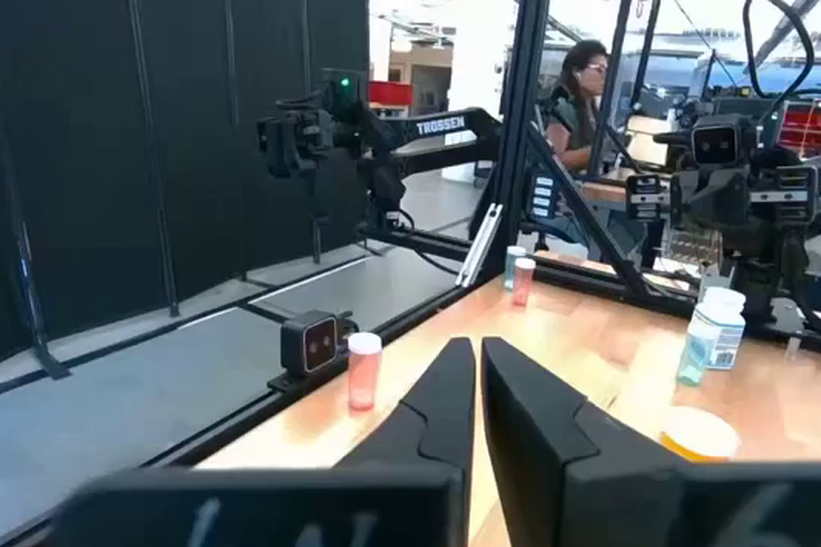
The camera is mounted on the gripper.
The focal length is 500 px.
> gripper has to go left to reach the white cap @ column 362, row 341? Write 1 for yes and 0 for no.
1
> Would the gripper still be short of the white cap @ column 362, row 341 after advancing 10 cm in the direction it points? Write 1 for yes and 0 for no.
1
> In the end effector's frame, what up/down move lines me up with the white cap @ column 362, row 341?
down by 13.8 cm
